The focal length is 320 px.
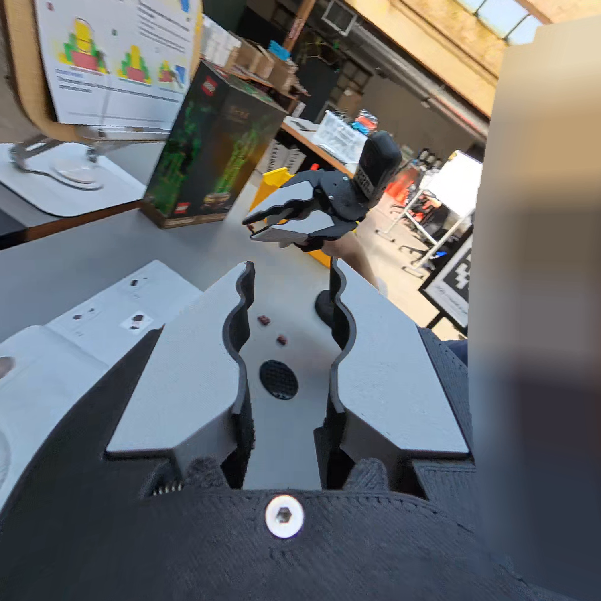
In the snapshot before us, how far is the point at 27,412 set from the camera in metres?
0.27

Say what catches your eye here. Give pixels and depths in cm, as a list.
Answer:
- instruction sheet [109,11]: 36.4 cm

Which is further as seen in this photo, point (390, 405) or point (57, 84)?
point (57, 84)

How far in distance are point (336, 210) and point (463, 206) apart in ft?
13.55

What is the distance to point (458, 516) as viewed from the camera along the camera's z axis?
0.06 m

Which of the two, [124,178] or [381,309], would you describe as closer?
[381,309]

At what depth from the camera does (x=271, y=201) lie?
0.37 m

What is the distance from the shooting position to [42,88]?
32.4cm

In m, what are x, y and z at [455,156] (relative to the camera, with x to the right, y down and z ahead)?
(1.976, -1.835, 4.079)

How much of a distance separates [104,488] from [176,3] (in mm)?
636

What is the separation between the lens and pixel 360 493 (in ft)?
0.18

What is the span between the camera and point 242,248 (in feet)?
2.25

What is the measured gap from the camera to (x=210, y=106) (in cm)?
45.2

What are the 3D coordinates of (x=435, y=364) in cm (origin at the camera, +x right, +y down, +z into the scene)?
(3.4, 1.6, 8.3)

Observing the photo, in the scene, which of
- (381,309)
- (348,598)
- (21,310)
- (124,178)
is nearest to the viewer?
(348,598)

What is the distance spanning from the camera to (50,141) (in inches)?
16.60

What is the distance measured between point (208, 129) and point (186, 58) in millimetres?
168

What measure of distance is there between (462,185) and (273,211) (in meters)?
4.31
